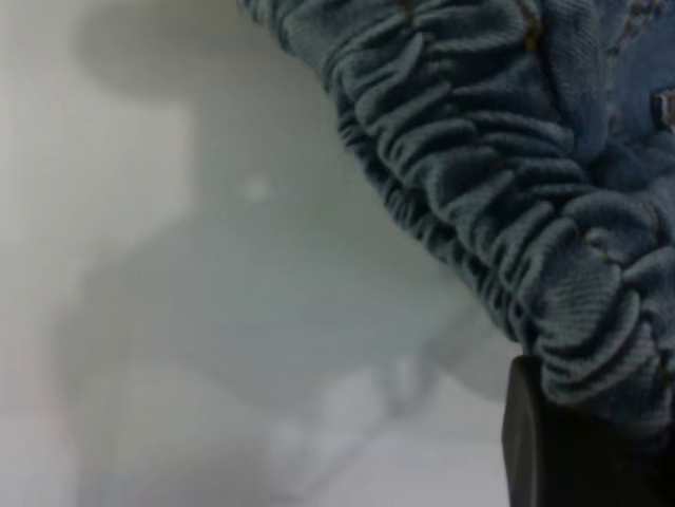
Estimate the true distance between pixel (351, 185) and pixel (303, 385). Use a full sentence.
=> The vector from pixel (351, 185) to pixel (303, 385) has a length of 8.6 cm.
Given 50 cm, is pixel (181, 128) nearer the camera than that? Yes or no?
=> Yes.
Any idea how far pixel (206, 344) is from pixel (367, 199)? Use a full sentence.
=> From pixel (206, 344) to pixel (367, 199) it is 8.6 cm.
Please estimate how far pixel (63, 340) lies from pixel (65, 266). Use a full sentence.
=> The Euclidean distance from pixel (63, 340) to pixel (65, 266) measures 2.9 cm.
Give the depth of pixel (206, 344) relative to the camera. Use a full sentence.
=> The camera is separated from pixel (206, 344) by 25.6 cm.
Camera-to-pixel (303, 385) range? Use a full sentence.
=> The distance between the lens and pixel (303, 385) is 26.9 cm.
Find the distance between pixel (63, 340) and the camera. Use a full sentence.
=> Along the camera's viewing axis, pixel (63, 340) is 24.4 cm out.
